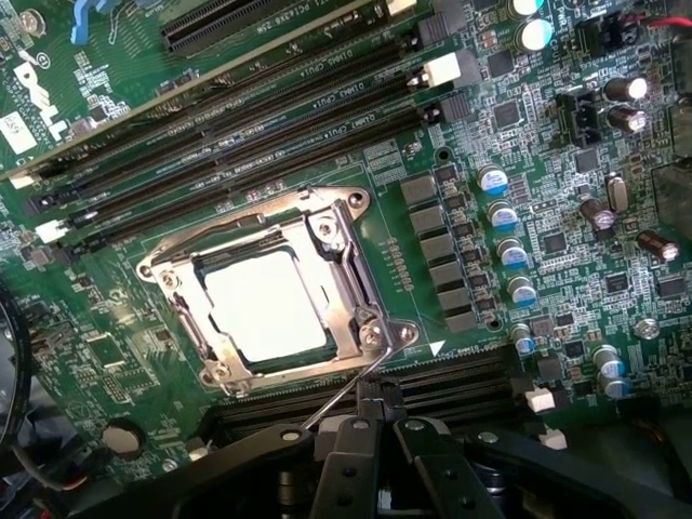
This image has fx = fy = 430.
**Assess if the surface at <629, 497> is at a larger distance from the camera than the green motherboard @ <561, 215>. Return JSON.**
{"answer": false}

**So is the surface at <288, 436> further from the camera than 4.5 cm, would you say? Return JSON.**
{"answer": true}

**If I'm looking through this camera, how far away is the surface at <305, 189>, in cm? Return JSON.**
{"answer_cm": 15}

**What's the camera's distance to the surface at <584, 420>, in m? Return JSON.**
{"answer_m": 0.17}

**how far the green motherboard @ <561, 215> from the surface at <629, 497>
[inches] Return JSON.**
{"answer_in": 3}

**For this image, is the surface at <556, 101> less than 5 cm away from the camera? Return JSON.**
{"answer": false}

